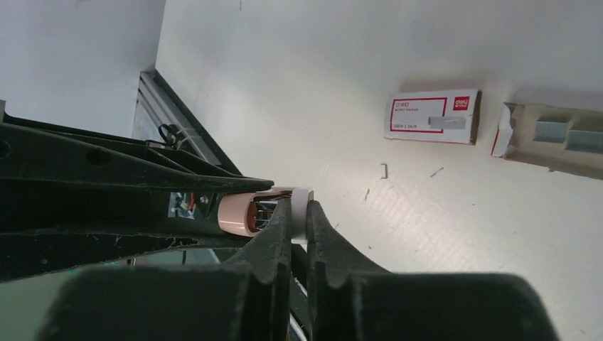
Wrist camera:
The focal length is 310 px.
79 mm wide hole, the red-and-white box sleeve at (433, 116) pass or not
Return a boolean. True
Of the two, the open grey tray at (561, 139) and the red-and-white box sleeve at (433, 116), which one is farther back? red-and-white box sleeve
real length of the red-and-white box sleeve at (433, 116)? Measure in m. 0.068
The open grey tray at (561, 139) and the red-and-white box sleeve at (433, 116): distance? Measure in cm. 7.7
